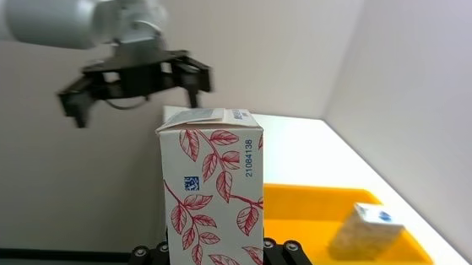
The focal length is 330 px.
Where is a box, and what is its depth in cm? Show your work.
Pixel: (210, 146)
Endpoints: (166, 202), (262, 196)
Size in pixels = √((262 − 166)² + (202 − 196)²) = 96 px
Actual size ≈ 3.7 cm
Depth = focal length × actual size ÷ size in pixels = 330 × 3.7 ÷ 96 = 12.7 cm
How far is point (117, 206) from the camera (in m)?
1.095
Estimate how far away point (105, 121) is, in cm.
92.6
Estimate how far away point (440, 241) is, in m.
0.570
